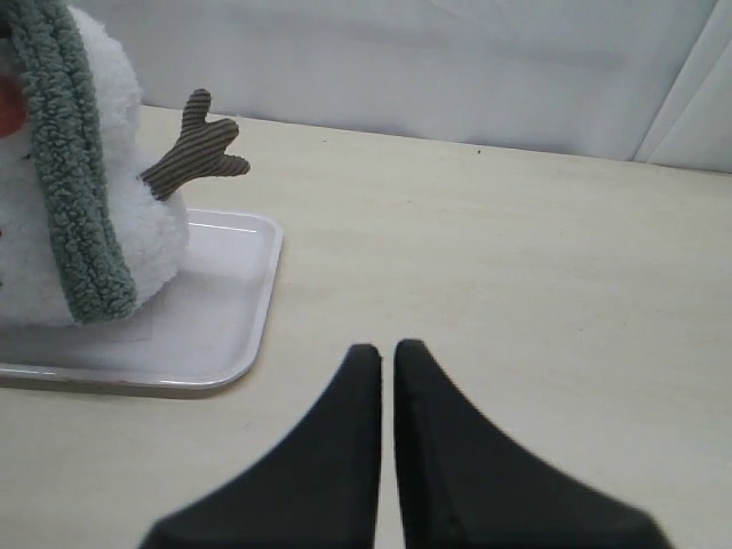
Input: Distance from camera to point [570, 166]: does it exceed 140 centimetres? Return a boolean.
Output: false
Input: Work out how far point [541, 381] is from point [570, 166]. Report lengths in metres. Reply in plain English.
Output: The estimated distance from point [570, 166] to point [541, 381] is 0.386 metres.
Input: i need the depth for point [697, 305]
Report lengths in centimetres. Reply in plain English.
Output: In camera coordinates, point [697, 305] has a depth of 48.8 centimetres.
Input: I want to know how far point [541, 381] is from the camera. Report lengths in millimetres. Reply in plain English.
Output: Looking through the camera, point [541, 381] is about 390 millimetres away.
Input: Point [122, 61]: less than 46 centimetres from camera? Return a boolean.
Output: true
